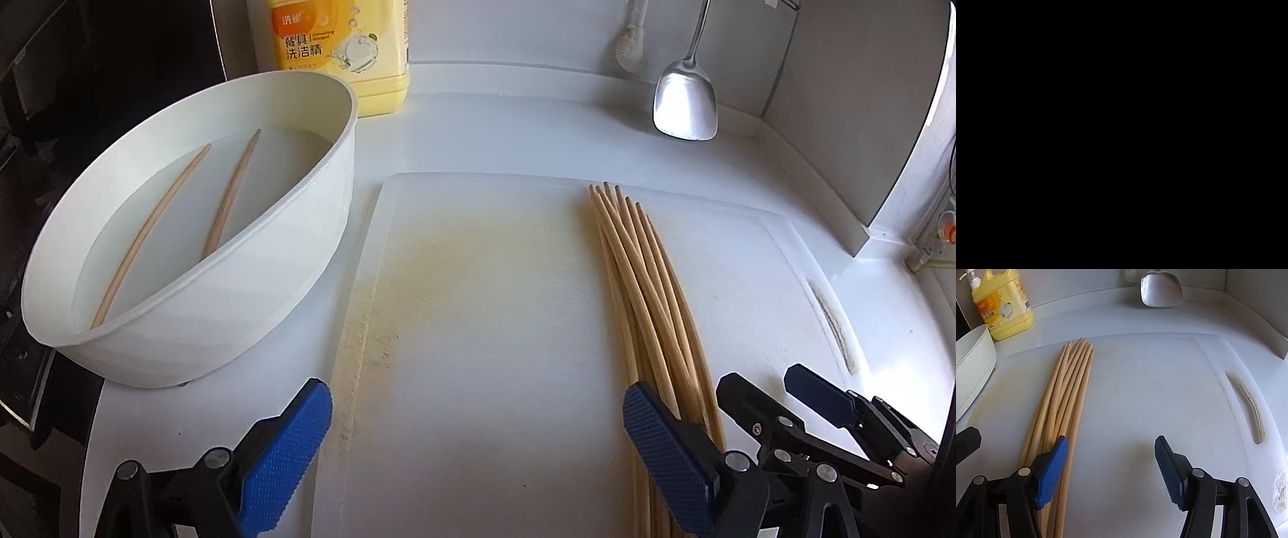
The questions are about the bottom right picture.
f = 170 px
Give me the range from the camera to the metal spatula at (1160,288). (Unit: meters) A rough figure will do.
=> It's 0.28 meters away.
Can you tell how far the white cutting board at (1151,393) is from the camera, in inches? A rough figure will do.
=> It's roughly 6 inches from the lens.
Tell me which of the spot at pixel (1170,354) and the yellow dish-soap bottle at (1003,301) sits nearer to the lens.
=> The spot at pixel (1170,354), I think.
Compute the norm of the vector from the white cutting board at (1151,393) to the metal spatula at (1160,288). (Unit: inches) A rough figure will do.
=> Close to 11 inches.
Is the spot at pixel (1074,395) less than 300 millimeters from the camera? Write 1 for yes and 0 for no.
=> 1
